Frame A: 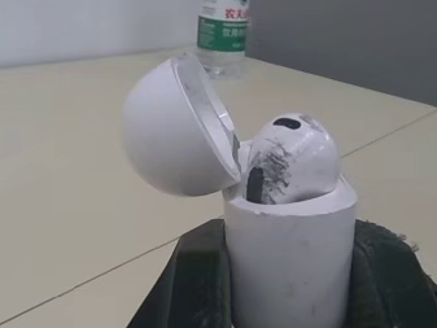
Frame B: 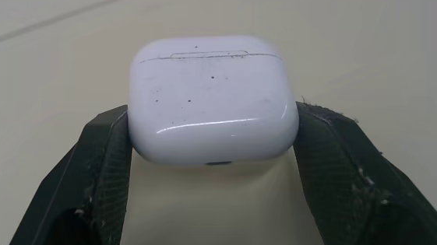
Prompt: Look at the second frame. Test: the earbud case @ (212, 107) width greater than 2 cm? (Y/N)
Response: Y

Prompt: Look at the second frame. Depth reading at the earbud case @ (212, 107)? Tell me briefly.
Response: Close to 8 cm.

